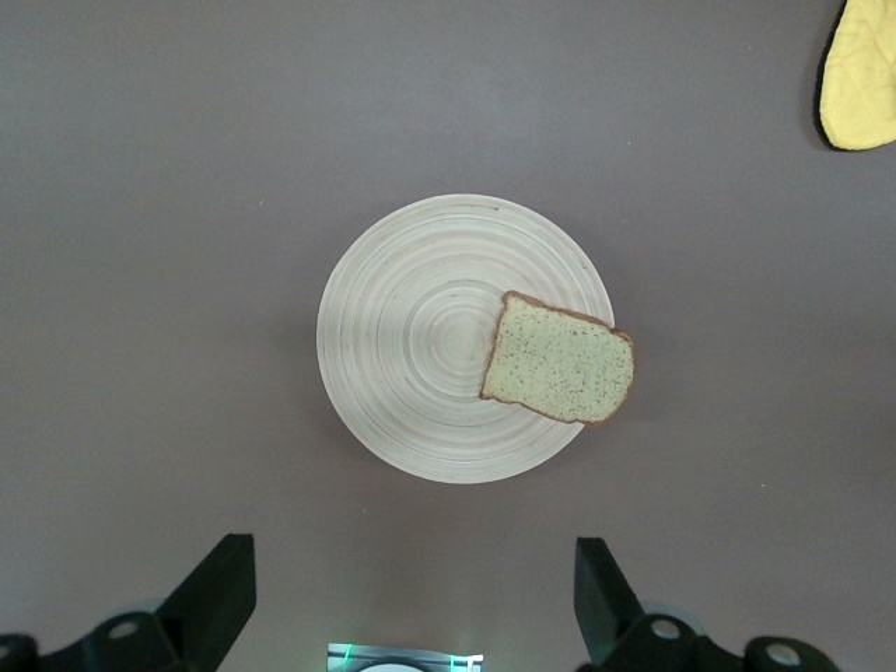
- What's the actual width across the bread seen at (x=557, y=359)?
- 14.1cm
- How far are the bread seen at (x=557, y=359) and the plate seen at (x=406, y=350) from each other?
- 15.7cm
